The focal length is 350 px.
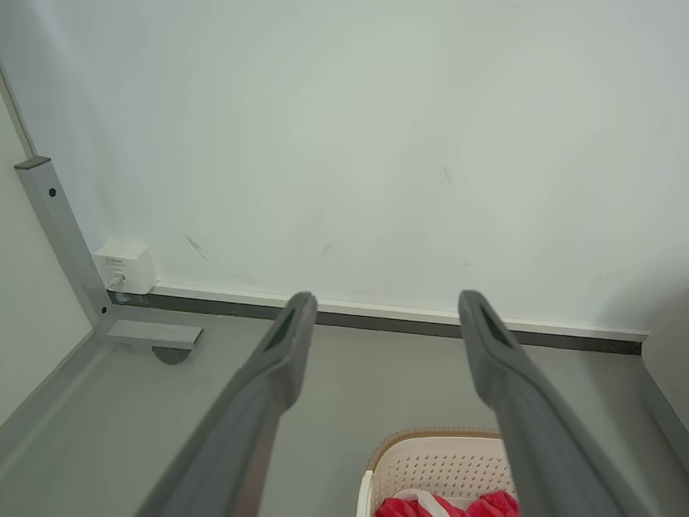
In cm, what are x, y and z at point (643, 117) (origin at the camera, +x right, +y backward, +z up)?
(45.9, -49.1, 21.9)

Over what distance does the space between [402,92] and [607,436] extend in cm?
69.5

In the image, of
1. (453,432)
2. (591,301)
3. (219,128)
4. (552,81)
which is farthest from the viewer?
(591,301)

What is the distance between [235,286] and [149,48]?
1.440 ft

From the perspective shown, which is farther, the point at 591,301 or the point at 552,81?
the point at 591,301

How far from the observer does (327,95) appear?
21.65 inches

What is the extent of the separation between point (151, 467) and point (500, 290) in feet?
2.231

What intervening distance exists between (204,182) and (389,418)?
538mm

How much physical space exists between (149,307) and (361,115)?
0.624m

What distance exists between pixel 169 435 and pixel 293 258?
0.369 meters

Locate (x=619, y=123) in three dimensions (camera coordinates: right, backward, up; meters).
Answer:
(0.424, -0.501, 0.211)

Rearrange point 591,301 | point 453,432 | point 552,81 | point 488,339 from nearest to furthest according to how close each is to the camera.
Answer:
1. point 488,339
2. point 453,432
3. point 552,81
4. point 591,301

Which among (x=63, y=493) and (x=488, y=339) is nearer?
(x=488, y=339)

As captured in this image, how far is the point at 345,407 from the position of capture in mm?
624

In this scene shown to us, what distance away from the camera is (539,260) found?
2.110ft

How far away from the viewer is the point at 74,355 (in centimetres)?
61.8

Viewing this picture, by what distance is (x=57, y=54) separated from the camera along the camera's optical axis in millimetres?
574

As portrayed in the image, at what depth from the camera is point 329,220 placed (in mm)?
662

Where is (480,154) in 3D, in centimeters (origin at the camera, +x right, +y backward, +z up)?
(22.2, -55.9, 17.1)

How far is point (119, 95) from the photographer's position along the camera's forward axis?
596 mm

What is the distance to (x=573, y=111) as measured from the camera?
505 mm

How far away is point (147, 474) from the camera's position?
524 millimetres

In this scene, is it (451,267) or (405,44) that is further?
(451,267)
